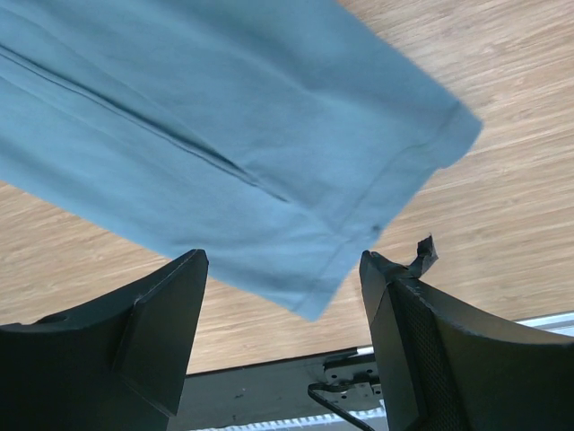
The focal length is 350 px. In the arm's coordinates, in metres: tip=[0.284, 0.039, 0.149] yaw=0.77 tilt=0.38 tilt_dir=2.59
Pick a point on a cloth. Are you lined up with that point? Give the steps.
Cloth: at (256, 132)
Going straight down, the gripper lands at: (302, 153)
Gap right in the picture ~ -0.035 m
Gap up in the picture ~ 0.014 m
Picture right, in the arm's axes = (cos(yaw), sin(yaw)) = (cos(0.77), sin(0.77)) = (0.718, 0.696)
Picture up, in the arm's axes = (-sin(yaw), cos(yaw)) = (-0.696, 0.718)
Move = gap right * picture right + gap up * picture up = -0.035 * (0.718, 0.696) + 0.014 * (-0.696, 0.718) = (-0.035, -0.014) m
Target = tip + move = (0.284, 0.039) + (-0.035, -0.014) = (0.249, 0.025) m
Length of the move = sqrt((-0.035)**2 + (-0.014)**2) = 0.038 m
Lined up (within 0.02 m)? 0.038 >= 0.02, so no
